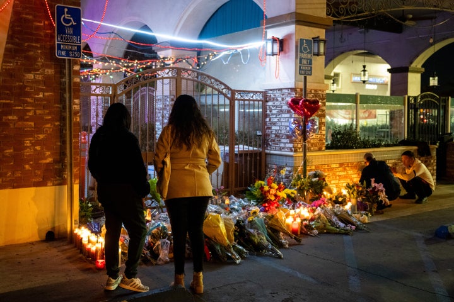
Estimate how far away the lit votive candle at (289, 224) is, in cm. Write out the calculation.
Endpoints: (291, 216), (289, 231)
Physical span ≈ 23.1 cm
Span in the image = √((291 − 289)² + (231 − 216)²) = 15 px
Focal length ≈ 490 px
Depth = focal length × physical span / span in the image = 490 × 23.1 / 15 = 754.6 cm
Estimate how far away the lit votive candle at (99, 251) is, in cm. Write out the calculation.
Endpoints: (99, 242), (99, 259)
Physical span ≈ 20.6 cm
Span in the image = 259 − 242 = 17 px
Depth = focal length × physical span / span in the image = 490 × 20.6 / 17 = 593.8 cm
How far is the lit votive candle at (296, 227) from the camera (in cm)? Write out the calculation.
Endpoints: (296, 221), (295, 234)
Physical span ≈ 21.6 cm
Span in the image = √((296 − 295)² + (234 − 221)²) = 13 px
Depth = focal length × physical span / span in the image = 490 × 21.6 / 13 = 814.2 cm
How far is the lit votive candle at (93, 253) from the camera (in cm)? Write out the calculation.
Endpoints: (93, 244), (93, 260)
Physical span ≈ 20.1 cm
Span in the image = 260 − 244 = 16 px
Depth = focal length × physical span / span in the image = 490 × 20.1 / 16 = 615.6 cm
